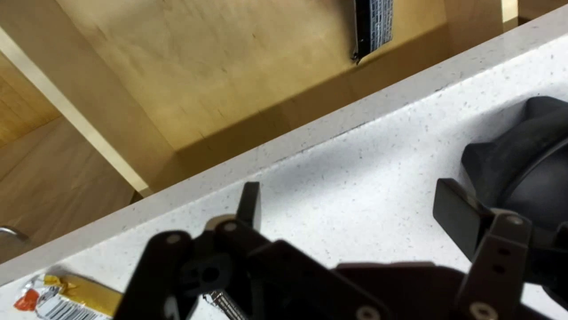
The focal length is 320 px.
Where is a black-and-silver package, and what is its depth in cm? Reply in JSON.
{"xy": [375, 27], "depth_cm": 31.2}
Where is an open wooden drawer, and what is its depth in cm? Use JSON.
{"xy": [213, 75], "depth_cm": 35.0}
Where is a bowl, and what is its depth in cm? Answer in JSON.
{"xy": [528, 155], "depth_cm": 18.6}
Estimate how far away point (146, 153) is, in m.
0.330
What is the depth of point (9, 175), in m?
0.678
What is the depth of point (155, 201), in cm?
27.1
